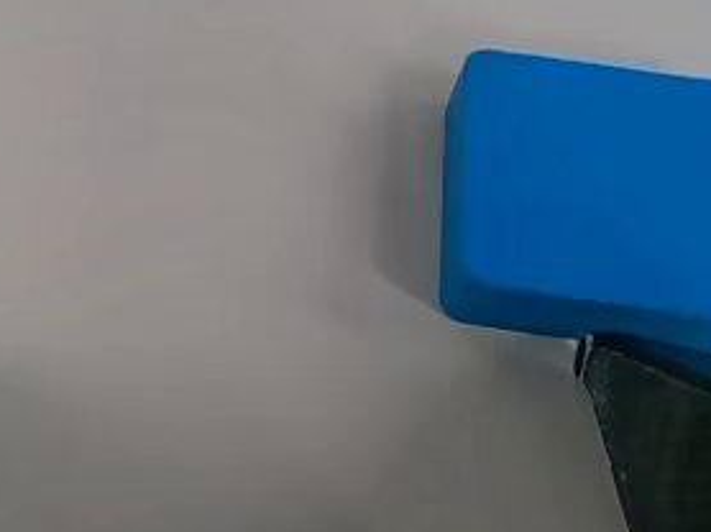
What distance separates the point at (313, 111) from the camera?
12.0 centimeters from the camera.
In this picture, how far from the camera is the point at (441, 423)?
10.5 centimeters from the camera.
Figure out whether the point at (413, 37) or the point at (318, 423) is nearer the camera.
The point at (318, 423) is closer.
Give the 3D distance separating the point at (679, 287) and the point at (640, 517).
Roughly 2.4 centimeters in a straight line.
